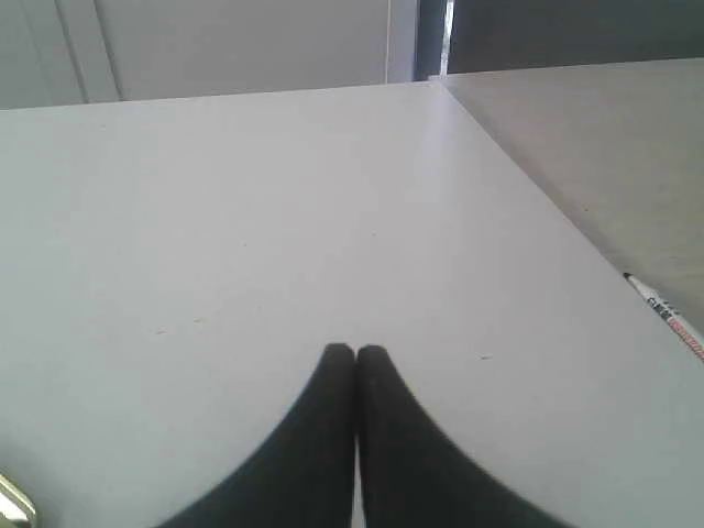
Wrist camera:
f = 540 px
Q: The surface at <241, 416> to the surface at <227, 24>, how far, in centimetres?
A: That's roughly 83.0 cm.
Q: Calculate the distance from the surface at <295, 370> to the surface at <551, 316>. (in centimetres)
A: Just about 17.9 cm.
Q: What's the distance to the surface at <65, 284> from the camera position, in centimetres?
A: That's 39.7 cm.
